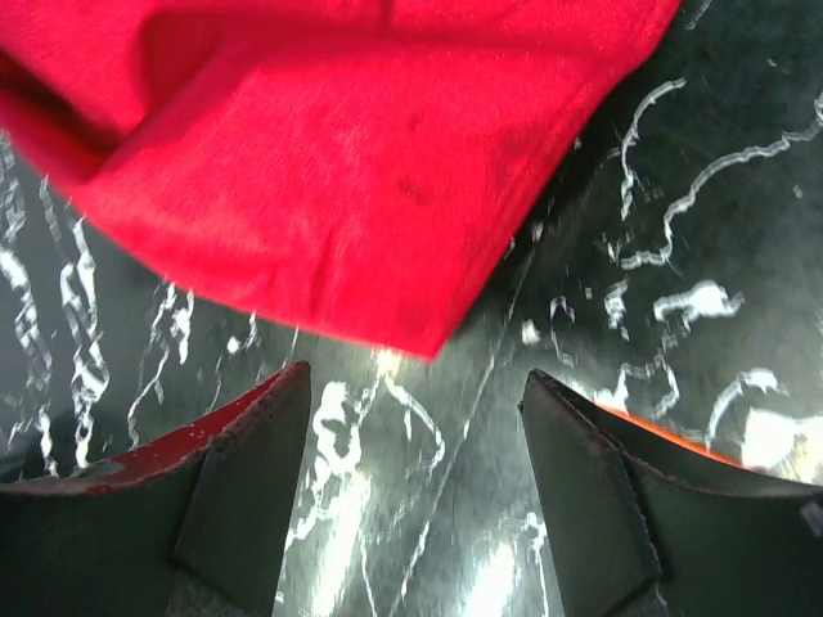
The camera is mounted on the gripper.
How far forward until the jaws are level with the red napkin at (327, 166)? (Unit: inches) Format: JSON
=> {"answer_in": 2.3}
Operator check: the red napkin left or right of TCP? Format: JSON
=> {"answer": "left"}
